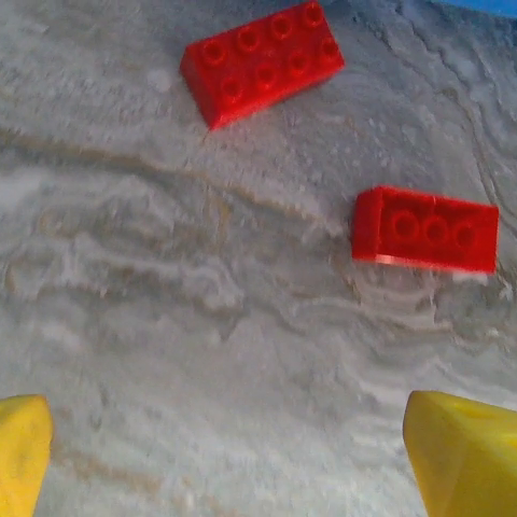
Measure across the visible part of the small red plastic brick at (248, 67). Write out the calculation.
True span ≈ 6.6 cm
Endpoints: (191, 90), (332, 35)
Span in pixels = √((332 − 191)² + (90 − 35)²) = 151 px
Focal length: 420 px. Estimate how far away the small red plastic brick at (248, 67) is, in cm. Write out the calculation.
Depth = focal length × true span ÷ span in pixels = 420 × 6.6 ÷ 151 = 18.4 cm
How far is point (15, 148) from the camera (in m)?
0.17
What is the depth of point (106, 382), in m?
0.17
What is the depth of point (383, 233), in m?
0.18
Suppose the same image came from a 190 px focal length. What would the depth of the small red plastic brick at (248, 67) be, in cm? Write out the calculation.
Depth = focal length × true span ÷ span in pixels = 190 × 6.6 ÷ 151 = 8.3 cm
